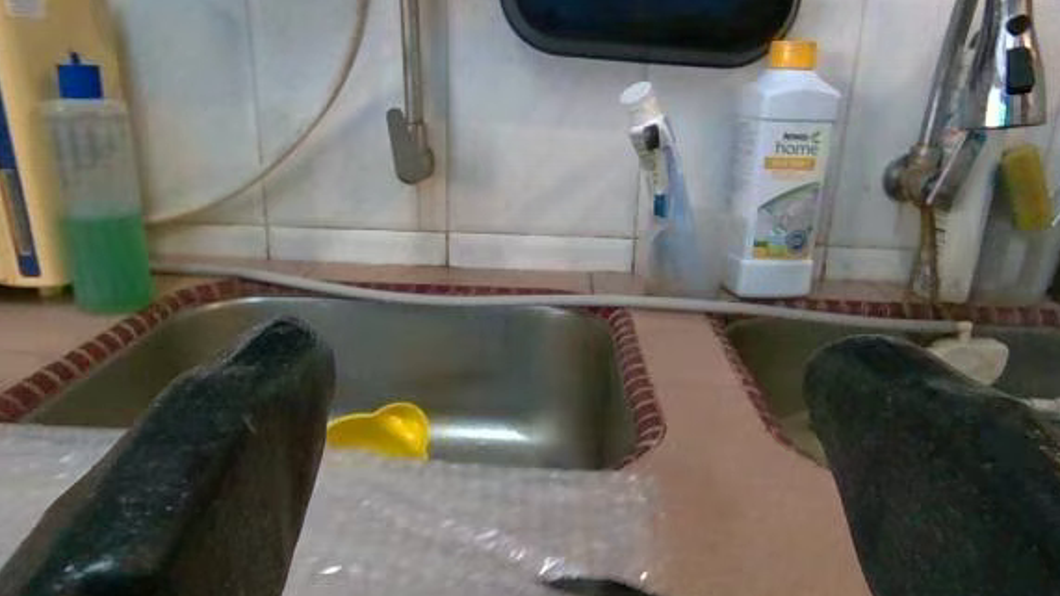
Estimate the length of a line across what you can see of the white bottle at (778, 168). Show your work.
Actual span ~ 7.5 cm
Edges: (734, 164), (823, 173)
Apparent span = sqrt((823 - 734)**2 + (173 - 164)**2) = 89 px
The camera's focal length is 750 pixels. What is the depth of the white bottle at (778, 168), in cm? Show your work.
Distance = focal length * actual span / apparent span = 750 * 7.5 / 89 = 63.2 cm
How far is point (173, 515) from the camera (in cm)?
6.1
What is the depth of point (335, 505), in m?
0.33
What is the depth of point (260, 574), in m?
0.08
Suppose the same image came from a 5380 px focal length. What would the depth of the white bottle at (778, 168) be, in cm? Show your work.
Distance = focal length * actual span / apparent span = 5380 * 7.5 / 89 = 453.4 cm
